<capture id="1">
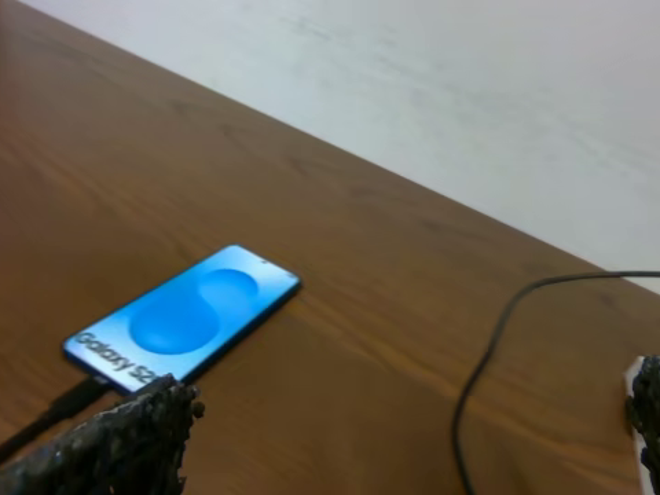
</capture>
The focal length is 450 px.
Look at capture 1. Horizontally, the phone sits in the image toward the left.
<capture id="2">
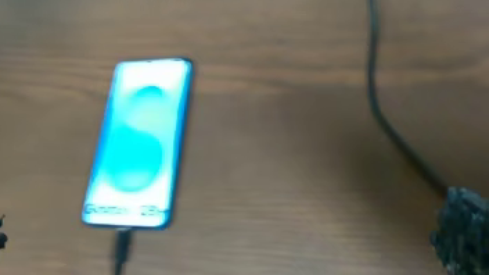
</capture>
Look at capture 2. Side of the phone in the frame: left.
